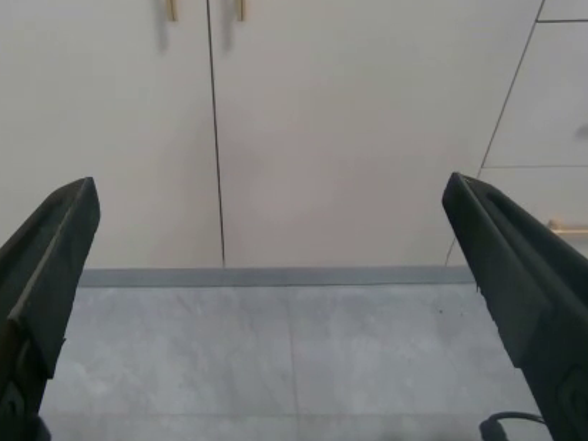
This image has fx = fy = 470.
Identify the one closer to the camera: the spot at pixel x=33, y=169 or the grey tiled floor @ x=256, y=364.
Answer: The spot at pixel x=33, y=169, by the look of it.
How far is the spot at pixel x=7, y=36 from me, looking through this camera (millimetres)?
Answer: Looks like 550 millimetres.
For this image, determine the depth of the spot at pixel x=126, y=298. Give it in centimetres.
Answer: The depth is 96.1 centimetres.
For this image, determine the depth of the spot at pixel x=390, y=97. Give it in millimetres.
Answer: 666 millimetres, roughly.
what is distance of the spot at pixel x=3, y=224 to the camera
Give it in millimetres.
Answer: Looks like 755 millimetres.
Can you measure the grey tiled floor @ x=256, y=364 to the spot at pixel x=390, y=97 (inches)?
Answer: Somewhere around 20.7 inches.
